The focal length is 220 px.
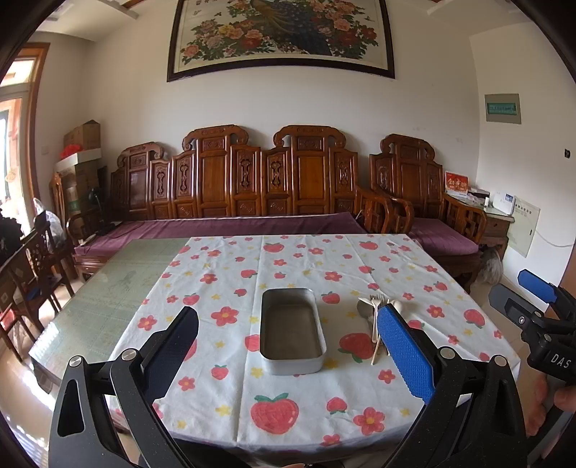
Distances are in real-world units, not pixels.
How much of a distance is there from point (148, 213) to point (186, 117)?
0.829 metres

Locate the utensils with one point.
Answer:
(374, 317)

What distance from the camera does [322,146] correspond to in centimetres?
146.5

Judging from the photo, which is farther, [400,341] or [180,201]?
[180,201]

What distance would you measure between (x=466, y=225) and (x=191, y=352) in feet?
5.797

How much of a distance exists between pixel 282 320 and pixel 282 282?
0.161 metres

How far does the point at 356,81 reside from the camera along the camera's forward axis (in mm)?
1284

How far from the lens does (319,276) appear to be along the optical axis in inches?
26.52

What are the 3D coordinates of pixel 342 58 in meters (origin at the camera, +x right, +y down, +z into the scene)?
(0.416, -1.400, 1.187)

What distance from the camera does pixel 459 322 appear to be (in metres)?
0.439

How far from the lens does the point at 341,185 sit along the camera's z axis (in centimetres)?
152.5

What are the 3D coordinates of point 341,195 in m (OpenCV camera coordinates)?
(0.389, -0.359, 1.542)

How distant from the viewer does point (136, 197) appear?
1525 mm

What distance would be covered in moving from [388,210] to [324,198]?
24.15 inches

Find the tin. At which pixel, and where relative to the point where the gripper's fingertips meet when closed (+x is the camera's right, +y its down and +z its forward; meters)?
(292, 329), offset (0.010, 0.157, 0.346)

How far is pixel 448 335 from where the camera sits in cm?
40.7

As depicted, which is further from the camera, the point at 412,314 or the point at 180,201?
the point at 180,201

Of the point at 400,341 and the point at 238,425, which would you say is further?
the point at 238,425

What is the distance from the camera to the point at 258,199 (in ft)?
5.053
